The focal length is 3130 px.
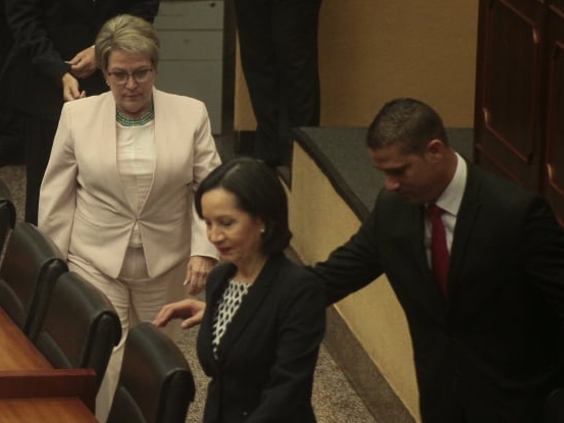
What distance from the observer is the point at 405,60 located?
1555cm

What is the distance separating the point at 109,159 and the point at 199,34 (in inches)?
362

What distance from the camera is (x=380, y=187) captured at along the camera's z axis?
11.3m

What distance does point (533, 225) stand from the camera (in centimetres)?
631

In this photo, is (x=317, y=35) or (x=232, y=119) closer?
(x=317, y=35)

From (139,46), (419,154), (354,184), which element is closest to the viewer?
(419,154)

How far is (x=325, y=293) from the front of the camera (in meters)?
6.52

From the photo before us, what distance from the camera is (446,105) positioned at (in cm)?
1561

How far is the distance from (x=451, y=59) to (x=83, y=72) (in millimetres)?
5516

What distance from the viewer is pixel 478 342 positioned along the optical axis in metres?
6.54

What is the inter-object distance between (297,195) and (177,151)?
16.7ft

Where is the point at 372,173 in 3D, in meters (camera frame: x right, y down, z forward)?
(0.34, -0.14, 11.84)

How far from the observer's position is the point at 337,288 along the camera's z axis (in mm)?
6862

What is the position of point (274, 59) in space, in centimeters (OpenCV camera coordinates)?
(-3, -71, 1460)

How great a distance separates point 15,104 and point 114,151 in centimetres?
223

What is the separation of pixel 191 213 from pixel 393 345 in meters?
1.40

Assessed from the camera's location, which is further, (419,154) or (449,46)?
(449,46)

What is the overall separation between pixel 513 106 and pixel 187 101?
257 cm

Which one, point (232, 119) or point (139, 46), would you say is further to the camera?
point (232, 119)

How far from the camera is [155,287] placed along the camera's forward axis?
8.75m

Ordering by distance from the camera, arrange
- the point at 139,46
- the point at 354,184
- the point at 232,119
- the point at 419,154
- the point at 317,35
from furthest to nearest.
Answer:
the point at 232,119, the point at 317,35, the point at 354,184, the point at 139,46, the point at 419,154

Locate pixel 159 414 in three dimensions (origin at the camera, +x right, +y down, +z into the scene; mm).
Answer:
(-247, 409, 6322)

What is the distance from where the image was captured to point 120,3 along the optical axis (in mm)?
10692
